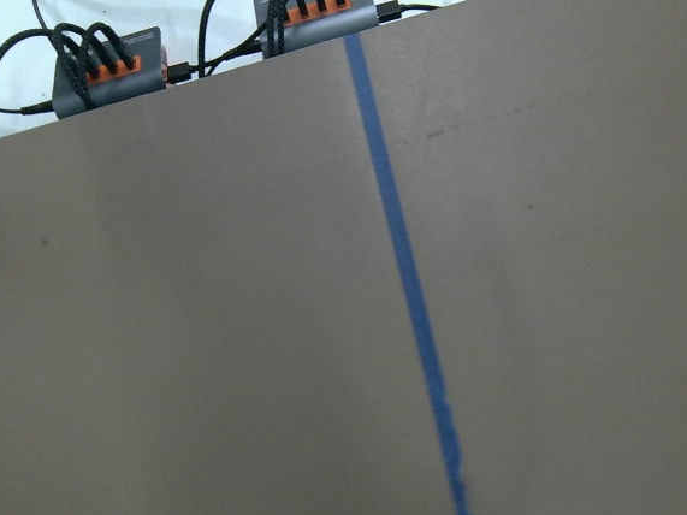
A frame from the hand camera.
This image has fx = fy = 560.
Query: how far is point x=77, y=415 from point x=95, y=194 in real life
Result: around 0.135 m
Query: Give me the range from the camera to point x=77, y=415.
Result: around 0.324 m
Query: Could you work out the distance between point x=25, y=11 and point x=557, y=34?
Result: around 0.456 m
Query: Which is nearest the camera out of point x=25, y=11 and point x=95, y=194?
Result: point x=95, y=194
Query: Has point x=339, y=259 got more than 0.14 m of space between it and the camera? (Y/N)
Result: Y
